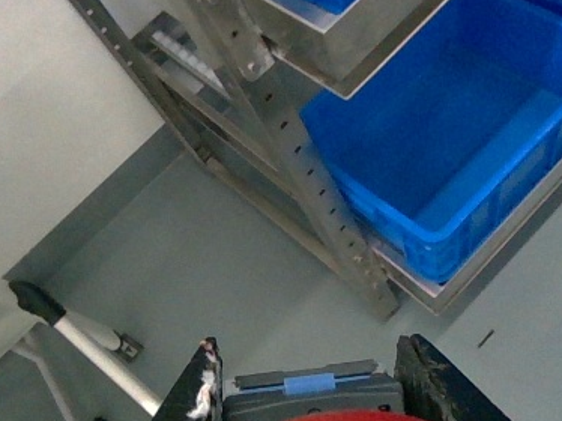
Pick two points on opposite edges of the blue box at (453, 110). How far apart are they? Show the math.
Physical span ≈ 42.5 cm
Edges: (358, 212), (545, 13)
Span in the image = sqrt((545 - 358)^2 + (212 - 13)^2) = 273 px
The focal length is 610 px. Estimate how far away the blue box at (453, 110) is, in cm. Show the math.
Distance from the camera = focal length * physical span / span in the image = 610 * 42.5 / 273 = 95.0 cm
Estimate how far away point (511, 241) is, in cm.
114.1
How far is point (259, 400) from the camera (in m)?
0.09
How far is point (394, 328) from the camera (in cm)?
114.7
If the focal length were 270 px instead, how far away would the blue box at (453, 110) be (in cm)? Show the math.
Distance from the camera = focal length * physical span / span in the image = 270 * 42.5 / 273 = 42.0 cm
